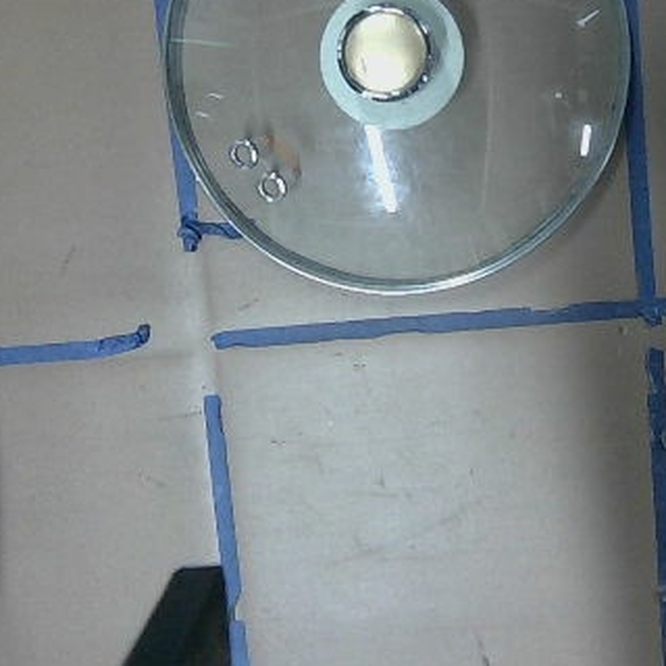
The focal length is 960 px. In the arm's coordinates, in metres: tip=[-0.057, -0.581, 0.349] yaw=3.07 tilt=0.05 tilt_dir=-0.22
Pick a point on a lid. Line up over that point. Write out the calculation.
Lid: pixel (400, 38)
Going straight down, the gripper lands at: (496, 280)
Error right in the image ≈ -0.045 m
Error up in the image ≈ 0.120 m
Image right, in the arm's axes = (cos(yaw), sin(yaw)) = (cos(3.07), sin(3.07)) = (-0.997, 0.072)
Image up, in the arm's axes = (-sin(yaw), cos(yaw)) = (-0.072, -0.997)
Move = error right × image right + error up × image up = -0.045 × (-0.997, 0.072) + 0.120 × (-0.072, -0.997) = (0.036, -0.123) m
Goal = tip + move = (-0.057, -0.581) + (0.036, -0.123) = (-0.021, -0.704) m
Length of the move = √(0.036² + (-0.123)²) = 0.128 m
Lined up already (within 0.02 m)? 0.128 ≥ 0.02, so no
